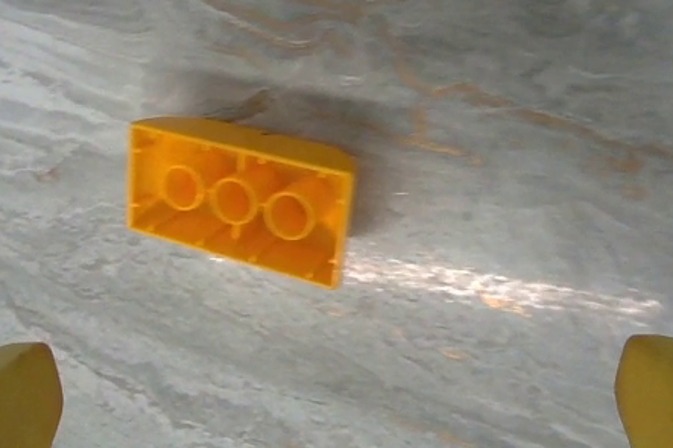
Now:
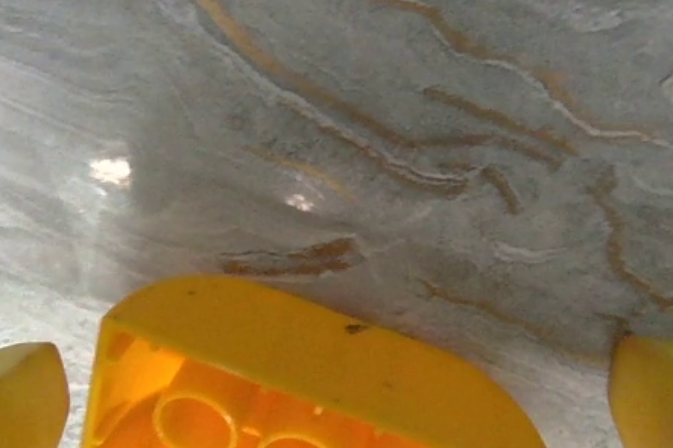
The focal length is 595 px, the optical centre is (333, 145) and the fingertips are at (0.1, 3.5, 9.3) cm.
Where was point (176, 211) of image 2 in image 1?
[179, 93]
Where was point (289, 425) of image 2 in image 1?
[226, 174]
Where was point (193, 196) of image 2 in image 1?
[185, 82]
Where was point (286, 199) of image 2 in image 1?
[230, 73]
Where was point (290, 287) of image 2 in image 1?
[241, 127]
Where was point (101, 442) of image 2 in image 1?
[137, 205]
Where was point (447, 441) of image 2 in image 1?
[294, 158]
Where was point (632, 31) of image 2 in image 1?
out of view
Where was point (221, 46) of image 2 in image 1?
out of view
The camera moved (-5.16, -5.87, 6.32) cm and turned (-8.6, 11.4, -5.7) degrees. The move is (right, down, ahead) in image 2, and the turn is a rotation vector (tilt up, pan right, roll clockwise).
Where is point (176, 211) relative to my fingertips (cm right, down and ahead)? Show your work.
Match in image 1: (179, 93)
Lens distortion: small
Corrected for the turn = (179, 93) rotated by (8.6, -11.4, 5.7) degrees = (49, -30)
Disparity in y = -30 - 211 = -241 px
Pixels from centre = -30 - 145 = -175 px
Depth = (focal length * move down - pixels from centre * move ahead) / disparity = (595 * (-5.87) - (-175) * 6.32) / (-241) = (-3492.65 - (-1106)) / (-241) = -2386.65 / (-241) = 9.9 cm
Right of the camera = (x - centre x) * depth / focal length = (176 - 333) * 9.9 / 595 = -2.6 cm
Down from the camera = (y - centre y) * depth / focal length = (211 - 145) * 9.9 / 595 = 1.1 cm
From the fingertips = (right, down, depth) - fingertips = (-2.6, 1.1, 9.9) - (0.1, 3.5, 9.3) = (-2.7, -2.4, 0.6) cm
If I closed now, would that point be between the fingertips? no
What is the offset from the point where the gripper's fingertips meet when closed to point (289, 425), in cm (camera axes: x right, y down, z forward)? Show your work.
Match in image 1: (226, 174)
Lens distortion: small
Corrected for the turn = (226, 174) rotated by (8.6, -11.4, 5.7) degrees = (99, 66)
Disparity in y = 66 - 425 = -359 px
Pixels from centre = 66 - 145 = -79 px
Depth = (focal length * move down - pixels from centre * move ahead) / disparity = (595 * (-5.87) - (-79) * 6.32) / (-359) = (-3492.65 - (-499.28)) / (-359) = -2993.37 / (-359) = 8.3 cm
Right of the camera = (x - centre x) * depth / focal length = (289 - 333) * 8.3 / 595 = -0.6 cm
Down from the camera = (y - centre y) * depth / focal length = (425 - 145) * 8.3 / 595 = 3.9 cm
From the fingertips = (right, down, depth) - fingertips = (-0.6, 3.9, 8.3) - (0.1, 3.5, 9.3) = (-0.7, 0.4, -1.0) cm
If I closed now, would that point be between the fingertips? yes
